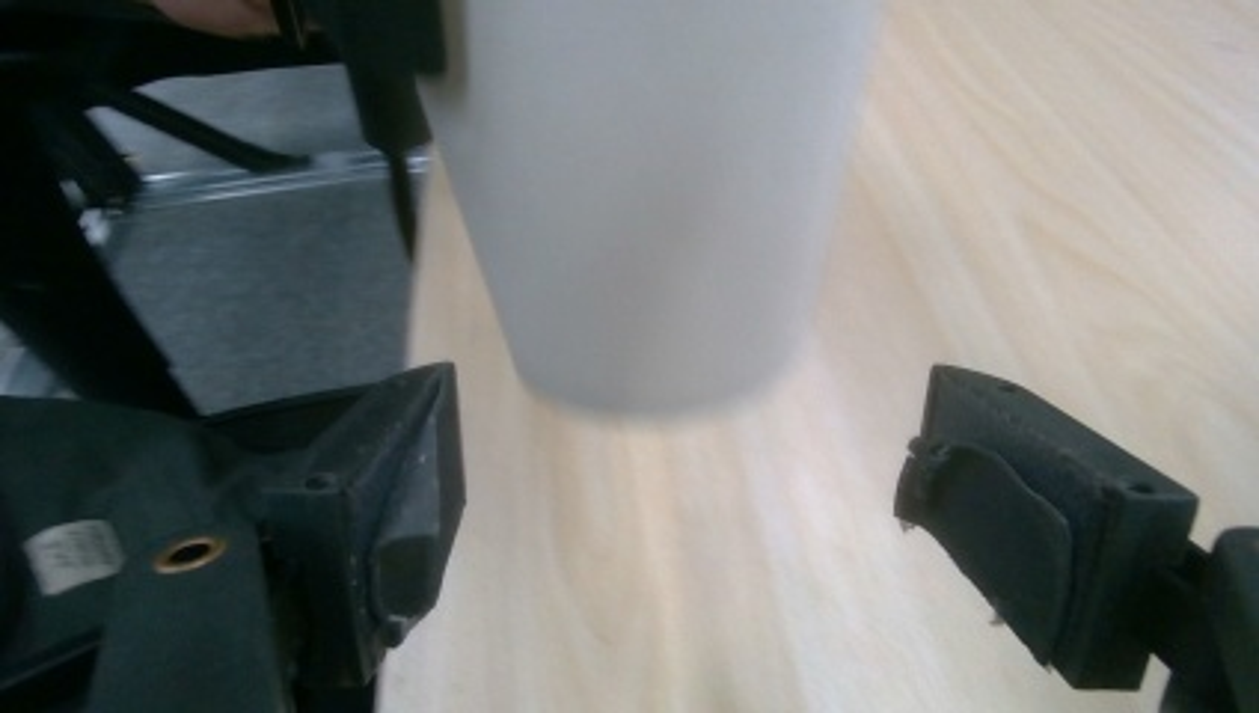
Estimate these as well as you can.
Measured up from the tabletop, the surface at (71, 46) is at 5.1 cm.
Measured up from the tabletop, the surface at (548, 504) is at 0.0 cm.
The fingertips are 8.9 cm off the tabletop.
